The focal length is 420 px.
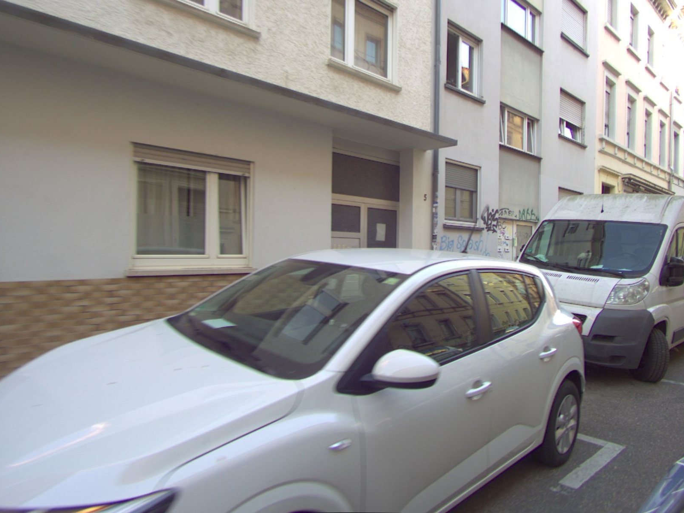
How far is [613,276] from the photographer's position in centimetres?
558

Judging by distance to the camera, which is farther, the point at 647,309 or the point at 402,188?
the point at 402,188

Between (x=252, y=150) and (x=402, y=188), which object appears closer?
(x=252, y=150)

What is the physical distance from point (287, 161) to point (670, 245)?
569 centimetres

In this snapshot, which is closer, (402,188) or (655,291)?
(655,291)

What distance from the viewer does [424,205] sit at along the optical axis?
792cm

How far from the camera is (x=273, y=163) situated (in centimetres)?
583

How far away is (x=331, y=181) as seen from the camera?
655cm

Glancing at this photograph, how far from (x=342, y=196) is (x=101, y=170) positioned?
11.7 feet

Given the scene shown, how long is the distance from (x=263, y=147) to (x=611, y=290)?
479cm

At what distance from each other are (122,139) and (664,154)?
21.8 metres

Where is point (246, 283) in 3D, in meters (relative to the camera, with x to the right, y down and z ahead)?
(-0.63, 0.17, 2.80)

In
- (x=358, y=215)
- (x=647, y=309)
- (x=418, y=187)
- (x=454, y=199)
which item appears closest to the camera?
(x=647, y=309)

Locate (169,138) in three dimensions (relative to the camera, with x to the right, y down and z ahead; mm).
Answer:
(-2005, -1318, 4955)

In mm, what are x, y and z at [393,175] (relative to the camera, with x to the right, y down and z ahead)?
(965, -1457, 7937)

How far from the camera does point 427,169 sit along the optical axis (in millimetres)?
7930

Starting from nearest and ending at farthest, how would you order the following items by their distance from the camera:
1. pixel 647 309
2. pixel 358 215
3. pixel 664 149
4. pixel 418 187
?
pixel 647 309 < pixel 358 215 < pixel 418 187 < pixel 664 149

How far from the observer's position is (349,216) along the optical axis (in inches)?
280

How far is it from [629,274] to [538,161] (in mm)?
6127

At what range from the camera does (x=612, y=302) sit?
202 inches

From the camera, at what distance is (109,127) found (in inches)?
180

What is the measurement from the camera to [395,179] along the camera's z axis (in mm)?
7986

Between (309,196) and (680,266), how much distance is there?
495 centimetres
